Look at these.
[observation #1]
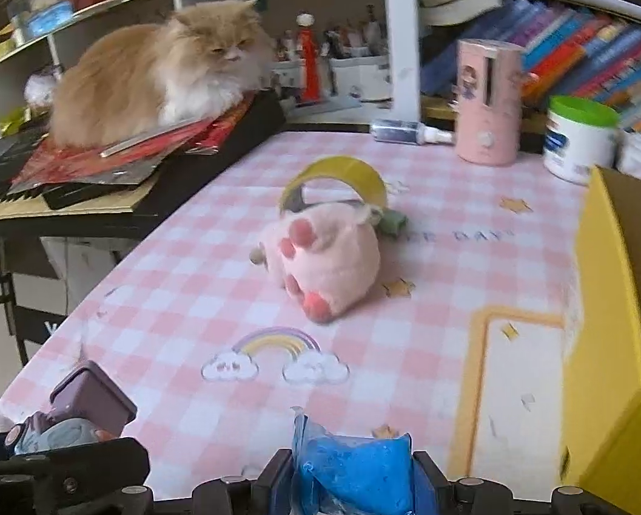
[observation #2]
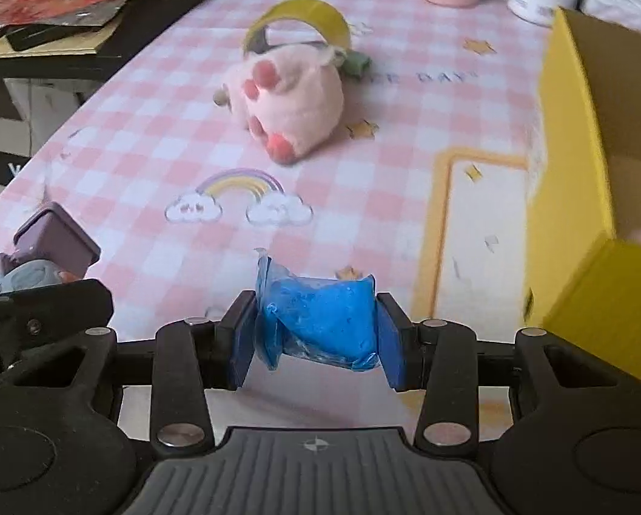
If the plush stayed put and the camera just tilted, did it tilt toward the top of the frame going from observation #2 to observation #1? Yes.
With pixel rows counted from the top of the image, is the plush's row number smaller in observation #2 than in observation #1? Yes.
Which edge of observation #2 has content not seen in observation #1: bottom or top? Bottom.
